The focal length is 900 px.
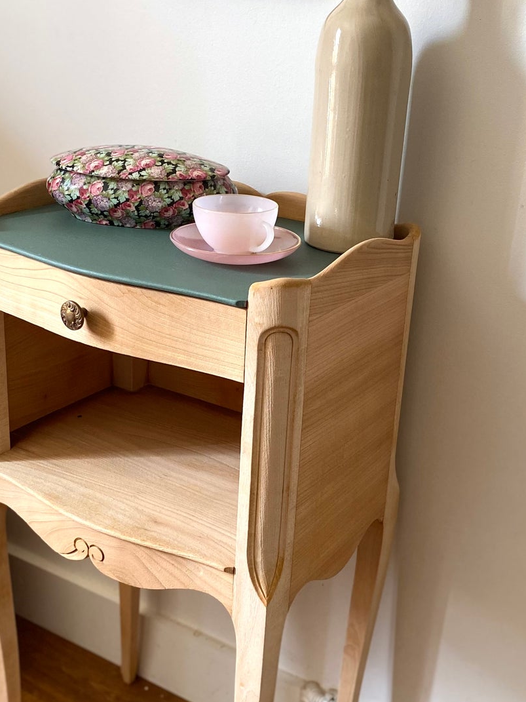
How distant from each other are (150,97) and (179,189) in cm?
30

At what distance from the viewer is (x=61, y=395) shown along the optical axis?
4.07 ft

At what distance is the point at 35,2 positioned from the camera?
1.33 meters

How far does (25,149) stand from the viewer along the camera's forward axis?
1.41m

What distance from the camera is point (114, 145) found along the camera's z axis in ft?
4.00

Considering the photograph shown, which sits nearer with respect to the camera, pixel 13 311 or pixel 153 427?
pixel 13 311

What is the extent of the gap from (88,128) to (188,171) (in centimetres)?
38

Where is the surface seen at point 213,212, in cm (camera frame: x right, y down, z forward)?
(-5, -14, 91)

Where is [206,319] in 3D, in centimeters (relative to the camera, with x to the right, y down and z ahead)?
(-5, -3, 86)

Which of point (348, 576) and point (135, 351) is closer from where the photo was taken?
point (135, 351)

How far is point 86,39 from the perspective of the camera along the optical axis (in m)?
1.30

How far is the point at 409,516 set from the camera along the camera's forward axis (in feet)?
4.03

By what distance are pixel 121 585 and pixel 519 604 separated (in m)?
0.64

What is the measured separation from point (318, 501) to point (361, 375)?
0.15 meters

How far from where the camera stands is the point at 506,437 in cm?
112

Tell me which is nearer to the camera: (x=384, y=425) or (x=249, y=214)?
(x=249, y=214)

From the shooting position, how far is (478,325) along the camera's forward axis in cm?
110

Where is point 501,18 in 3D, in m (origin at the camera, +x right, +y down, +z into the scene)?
(0.26, -0.36, 0.99)

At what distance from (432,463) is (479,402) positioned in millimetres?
114

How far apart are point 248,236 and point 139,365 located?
433 mm

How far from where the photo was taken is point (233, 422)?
3.95 ft
